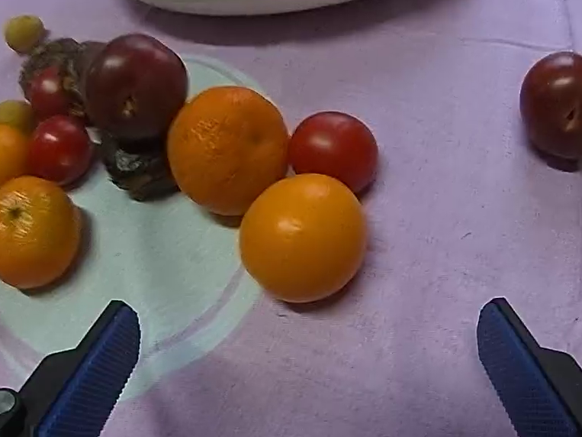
Confirm or deny: the orange at (305,231) is wider than 2.5 cm. Yes or no? yes
I'd like the distance from the camera to the orange at (305,231). [centimeters] A rough figure will do. approximately 13 cm
